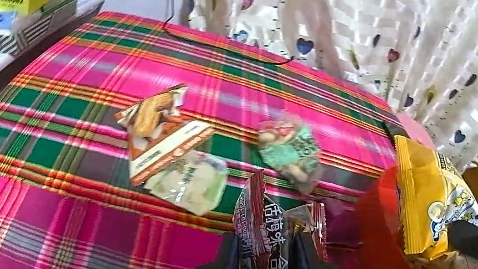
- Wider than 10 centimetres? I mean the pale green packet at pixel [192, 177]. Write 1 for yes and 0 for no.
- 0
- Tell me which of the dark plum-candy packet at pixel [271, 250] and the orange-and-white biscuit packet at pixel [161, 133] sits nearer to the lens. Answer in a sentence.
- Comparing how far the dark plum-candy packet at pixel [271, 250] and the orange-and-white biscuit packet at pixel [161, 133] are from the camera, the nearer is the dark plum-candy packet.
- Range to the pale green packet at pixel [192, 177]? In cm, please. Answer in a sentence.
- The camera is separated from the pale green packet at pixel [192, 177] by 24.9 centimetres.
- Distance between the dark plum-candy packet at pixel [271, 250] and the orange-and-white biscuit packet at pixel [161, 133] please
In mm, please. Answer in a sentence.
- Taking depth into account, the dark plum-candy packet at pixel [271, 250] and the orange-and-white biscuit packet at pixel [161, 133] are 180 millimetres apart.
